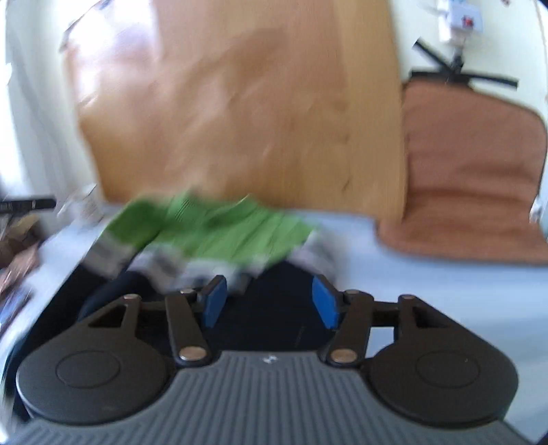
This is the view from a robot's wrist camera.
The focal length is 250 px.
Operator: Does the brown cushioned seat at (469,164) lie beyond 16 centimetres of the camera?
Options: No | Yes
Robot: Yes
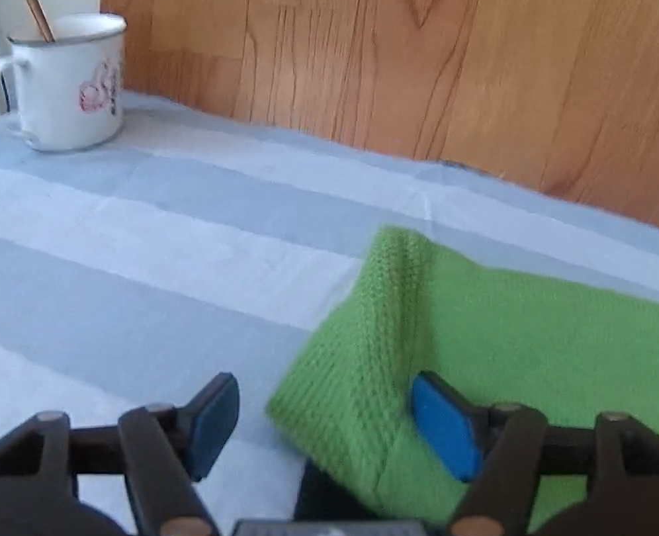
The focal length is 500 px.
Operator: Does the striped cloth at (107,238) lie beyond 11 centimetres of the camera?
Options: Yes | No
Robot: Yes
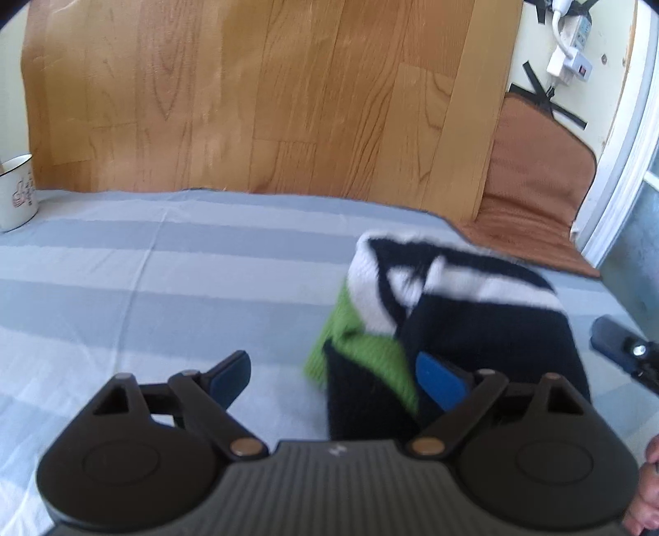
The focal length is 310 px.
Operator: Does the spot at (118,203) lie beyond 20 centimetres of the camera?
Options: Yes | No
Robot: Yes
